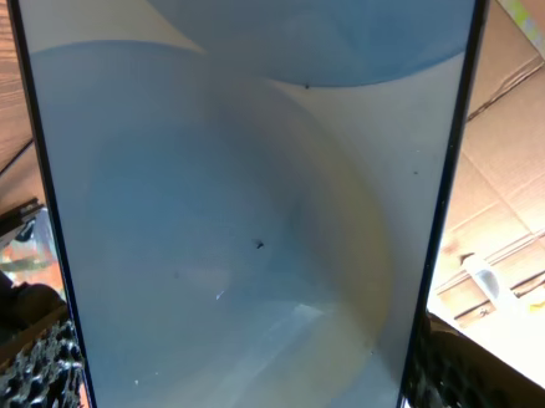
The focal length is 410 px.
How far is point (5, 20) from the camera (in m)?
0.252
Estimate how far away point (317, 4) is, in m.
0.064
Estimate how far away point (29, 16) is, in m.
0.067
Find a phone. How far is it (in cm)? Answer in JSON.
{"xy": [246, 85], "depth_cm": 7.0}
